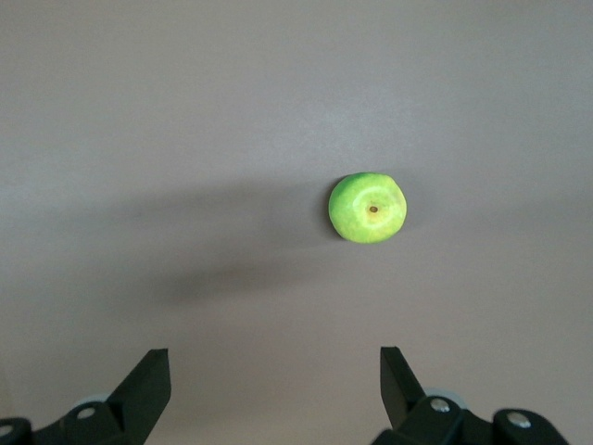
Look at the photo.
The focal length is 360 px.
Prompt: dist the spot at (262, 314) to the spot at (424, 110)? In centimetres, please. Just the number.
Response: 31.4

Prompt: How far does the spot at (262, 314) lie from the point of view of this shot? In centimetres, please. Just the number.
Response: 44.8

Prompt: the depth at the spot at (424, 110)? In centimetres, please. Just the number.
Response: 41.9

Prompt: Check: the spot at (31, 190) nearer than 30 centimeters to camera?
Response: Nope

